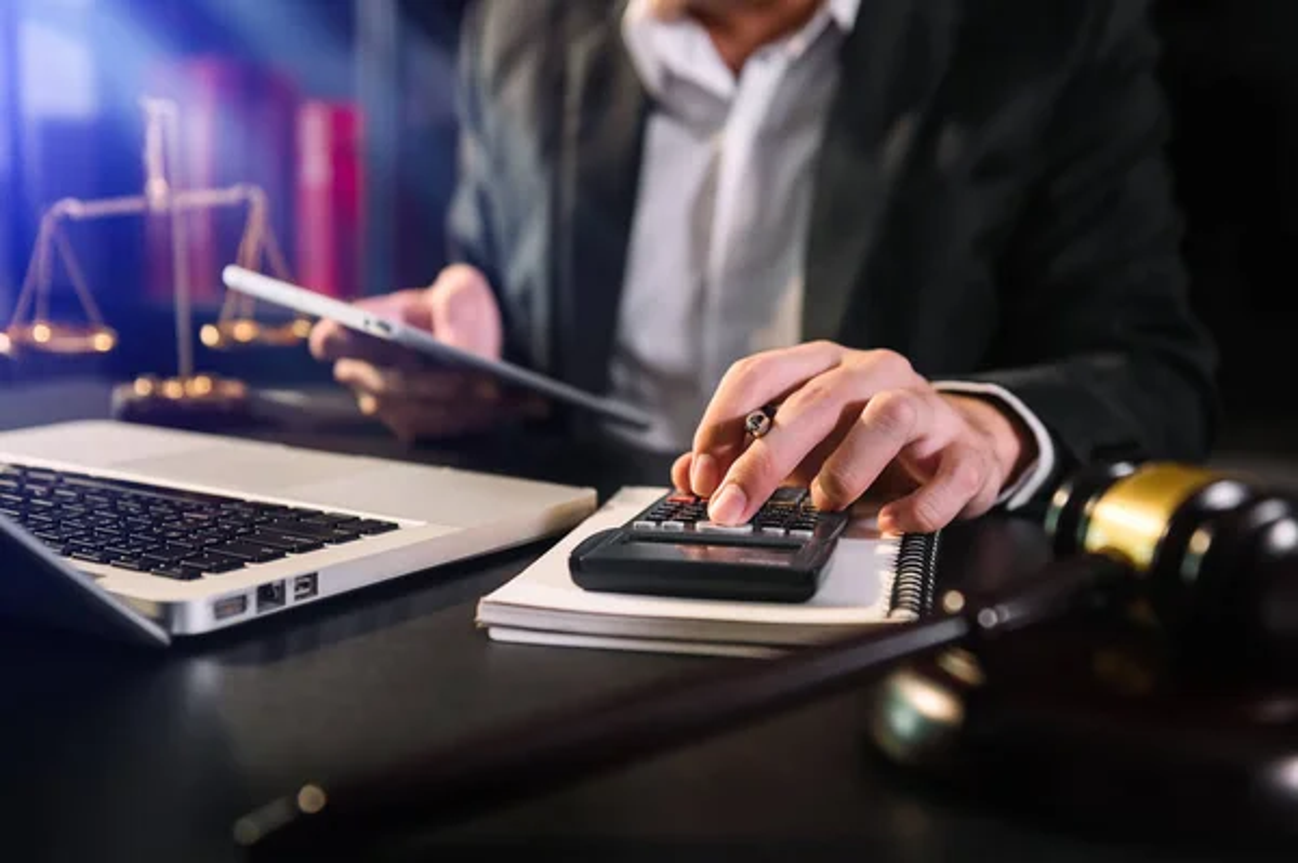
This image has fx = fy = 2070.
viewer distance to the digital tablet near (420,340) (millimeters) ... 891
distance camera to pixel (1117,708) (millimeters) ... 567
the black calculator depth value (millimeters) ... 700
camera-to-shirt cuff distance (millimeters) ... 896
